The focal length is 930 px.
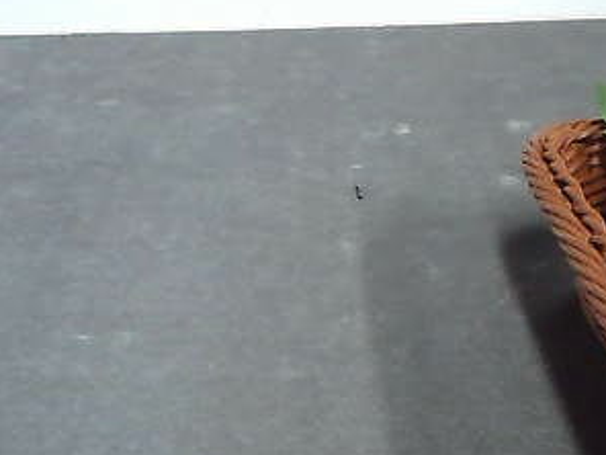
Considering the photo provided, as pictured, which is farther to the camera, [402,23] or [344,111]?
[402,23]

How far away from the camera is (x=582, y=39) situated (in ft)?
2.267

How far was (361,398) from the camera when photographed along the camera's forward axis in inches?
13.24

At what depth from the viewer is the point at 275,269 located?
41.9 cm

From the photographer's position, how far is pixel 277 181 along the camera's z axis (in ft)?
1.647

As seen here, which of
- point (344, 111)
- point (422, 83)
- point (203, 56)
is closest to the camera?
point (344, 111)

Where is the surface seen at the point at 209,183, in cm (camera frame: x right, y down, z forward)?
(-5.0, -2.3, 50.1)

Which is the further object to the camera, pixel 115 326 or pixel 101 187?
pixel 101 187

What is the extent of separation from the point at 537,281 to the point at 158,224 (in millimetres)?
183

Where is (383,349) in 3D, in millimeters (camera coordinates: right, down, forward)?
(32, 48, 364)

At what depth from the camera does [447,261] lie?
42.2cm

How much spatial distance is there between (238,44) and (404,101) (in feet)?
0.563

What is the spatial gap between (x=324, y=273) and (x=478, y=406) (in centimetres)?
10.9

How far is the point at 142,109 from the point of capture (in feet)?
1.977

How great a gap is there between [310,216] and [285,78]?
0.202 metres

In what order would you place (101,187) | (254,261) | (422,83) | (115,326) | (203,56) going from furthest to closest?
(203,56), (422,83), (101,187), (254,261), (115,326)

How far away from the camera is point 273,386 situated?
1.128 ft

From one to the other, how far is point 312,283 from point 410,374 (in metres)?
0.075

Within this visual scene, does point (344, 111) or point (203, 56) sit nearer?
point (344, 111)

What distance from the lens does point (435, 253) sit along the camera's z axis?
1.405ft

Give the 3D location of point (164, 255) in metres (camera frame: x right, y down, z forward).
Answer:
(-0.065, 0.013, 0.434)

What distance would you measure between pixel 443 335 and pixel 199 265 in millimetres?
119

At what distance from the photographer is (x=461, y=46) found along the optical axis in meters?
0.692
